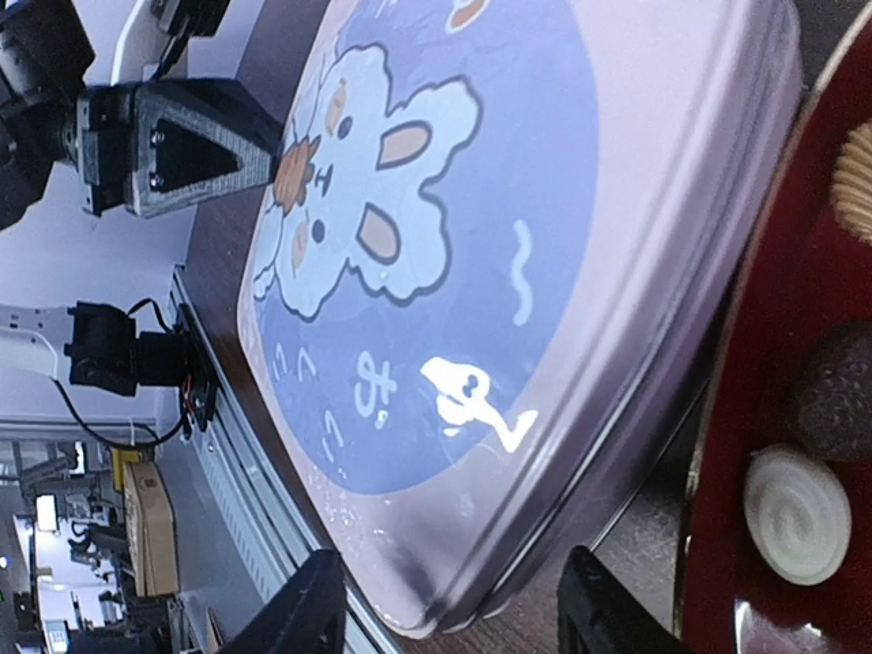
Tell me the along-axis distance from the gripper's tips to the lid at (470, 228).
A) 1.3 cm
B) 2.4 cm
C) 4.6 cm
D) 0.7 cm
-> B
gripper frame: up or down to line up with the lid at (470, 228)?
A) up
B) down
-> A
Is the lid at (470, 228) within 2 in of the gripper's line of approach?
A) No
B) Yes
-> A
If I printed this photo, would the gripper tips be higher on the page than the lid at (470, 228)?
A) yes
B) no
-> B
